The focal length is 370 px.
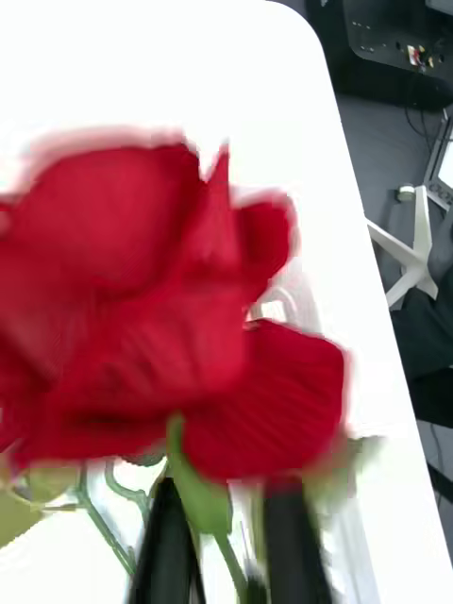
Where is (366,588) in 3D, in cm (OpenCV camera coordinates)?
(8.5, 16.7, 21.4)

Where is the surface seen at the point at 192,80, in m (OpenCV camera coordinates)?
(-0.025, -0.192, 0.317)

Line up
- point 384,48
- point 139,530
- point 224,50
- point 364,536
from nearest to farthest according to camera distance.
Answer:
point 364,536, point 139,530, point 224,50, point 384,48

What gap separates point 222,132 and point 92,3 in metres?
0.138

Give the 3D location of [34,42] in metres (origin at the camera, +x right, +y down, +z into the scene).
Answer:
(-0.137, -0.191, 0.268)

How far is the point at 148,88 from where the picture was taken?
30.0 centimetres

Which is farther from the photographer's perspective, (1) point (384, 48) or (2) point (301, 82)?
(1) point (384, 48)

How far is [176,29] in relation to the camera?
31.6 cm

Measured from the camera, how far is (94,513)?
238mm

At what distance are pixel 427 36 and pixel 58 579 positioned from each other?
182.2 centimetres

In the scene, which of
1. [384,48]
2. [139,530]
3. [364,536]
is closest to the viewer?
[364,536]

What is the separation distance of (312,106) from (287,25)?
86mm

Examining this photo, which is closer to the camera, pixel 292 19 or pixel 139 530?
pixel 139 530

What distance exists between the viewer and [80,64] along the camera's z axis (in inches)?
11.02

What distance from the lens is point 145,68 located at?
0.988 ft

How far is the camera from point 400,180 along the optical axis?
1355 millimetres

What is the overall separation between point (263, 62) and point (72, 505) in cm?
39.9

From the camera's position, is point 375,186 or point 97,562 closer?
point 97,562

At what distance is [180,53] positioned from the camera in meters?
0.315

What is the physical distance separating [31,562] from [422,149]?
167.6 centimetres

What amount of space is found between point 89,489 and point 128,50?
1.087 ft

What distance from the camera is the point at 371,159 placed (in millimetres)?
1319

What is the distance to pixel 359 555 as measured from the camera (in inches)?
8.50
